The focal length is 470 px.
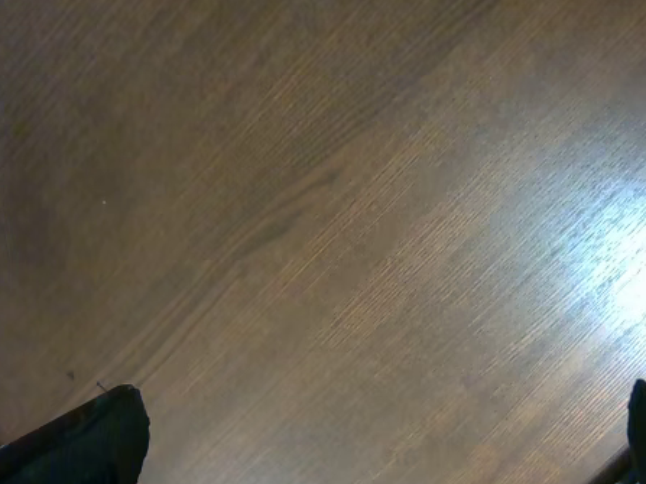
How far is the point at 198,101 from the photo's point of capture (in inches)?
12.92

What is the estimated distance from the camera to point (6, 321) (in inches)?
14.22

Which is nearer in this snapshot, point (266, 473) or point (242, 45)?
point (242, 45)

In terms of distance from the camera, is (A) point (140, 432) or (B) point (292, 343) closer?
(A) point (140, 432)

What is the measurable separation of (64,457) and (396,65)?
0.30 m

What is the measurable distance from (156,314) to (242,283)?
66 millimetres

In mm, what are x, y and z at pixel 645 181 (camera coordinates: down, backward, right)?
(-44, -313, 231)

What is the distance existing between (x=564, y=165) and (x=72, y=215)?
34.8cm

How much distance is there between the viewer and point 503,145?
0.32 meters

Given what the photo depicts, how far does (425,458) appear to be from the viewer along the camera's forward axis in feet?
1.16

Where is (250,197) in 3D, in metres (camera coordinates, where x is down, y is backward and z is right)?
(-0.031, -0.335, -0.049)

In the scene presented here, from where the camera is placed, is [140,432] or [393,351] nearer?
[140,432]

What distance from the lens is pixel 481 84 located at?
0.31 metres

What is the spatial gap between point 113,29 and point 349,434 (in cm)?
33.0

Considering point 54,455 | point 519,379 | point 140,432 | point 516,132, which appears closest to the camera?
point 54,455

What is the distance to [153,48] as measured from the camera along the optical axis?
0.33 meters

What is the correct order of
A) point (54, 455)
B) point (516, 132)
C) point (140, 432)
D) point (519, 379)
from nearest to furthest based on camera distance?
point (54, 455)
point (140, 432)
point (516, 132)
point (519, 379)

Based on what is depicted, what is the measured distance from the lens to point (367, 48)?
12.39 inches

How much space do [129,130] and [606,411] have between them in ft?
1.33

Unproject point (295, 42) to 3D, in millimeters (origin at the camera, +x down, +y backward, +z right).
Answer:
(-134, -318, -18)

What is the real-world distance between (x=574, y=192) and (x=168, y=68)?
0.967ft

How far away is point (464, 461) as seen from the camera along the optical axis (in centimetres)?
35.3

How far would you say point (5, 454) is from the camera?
0.07m
